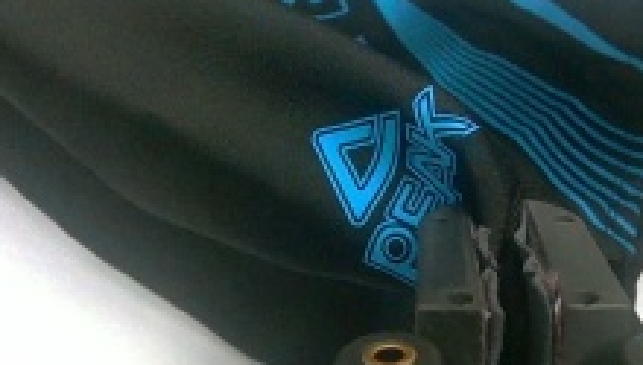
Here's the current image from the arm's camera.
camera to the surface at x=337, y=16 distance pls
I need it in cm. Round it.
32 cm

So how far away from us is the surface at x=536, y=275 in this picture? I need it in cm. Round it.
8 cm

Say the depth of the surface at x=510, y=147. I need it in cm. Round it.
24 cm

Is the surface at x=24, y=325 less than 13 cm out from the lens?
No

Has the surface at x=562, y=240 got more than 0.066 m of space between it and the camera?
Yes

